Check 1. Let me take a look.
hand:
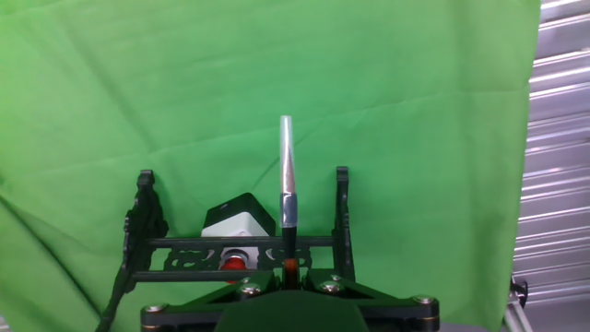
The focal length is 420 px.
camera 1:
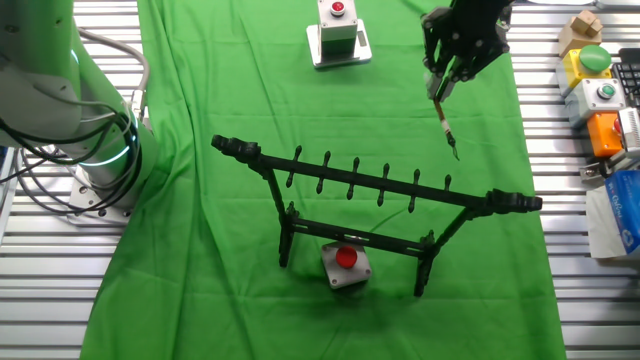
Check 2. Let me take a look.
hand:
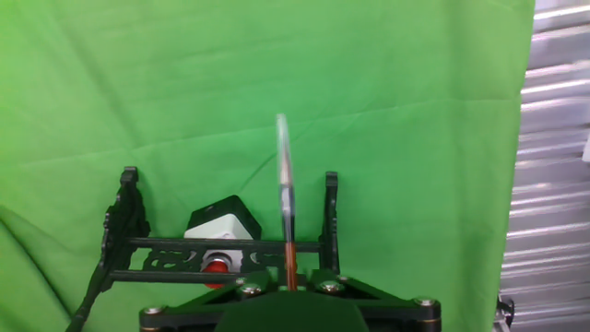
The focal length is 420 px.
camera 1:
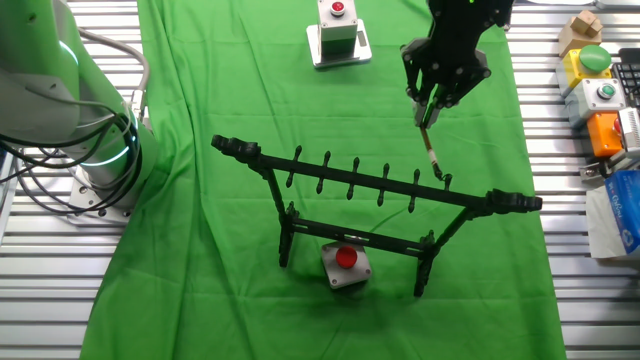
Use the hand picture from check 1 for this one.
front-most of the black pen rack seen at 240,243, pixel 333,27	pixel 333,27
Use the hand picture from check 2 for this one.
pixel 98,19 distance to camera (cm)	40.4
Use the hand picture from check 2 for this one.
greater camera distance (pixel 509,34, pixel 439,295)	pixel 439,295
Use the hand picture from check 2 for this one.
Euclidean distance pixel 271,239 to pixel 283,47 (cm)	27.0
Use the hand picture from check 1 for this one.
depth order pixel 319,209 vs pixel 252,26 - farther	pixel 319,209
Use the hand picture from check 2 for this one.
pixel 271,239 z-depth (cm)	57.3
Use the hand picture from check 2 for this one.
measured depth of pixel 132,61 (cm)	42.8
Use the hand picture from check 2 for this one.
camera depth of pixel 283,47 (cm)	42.1
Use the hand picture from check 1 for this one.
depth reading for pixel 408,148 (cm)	50.0
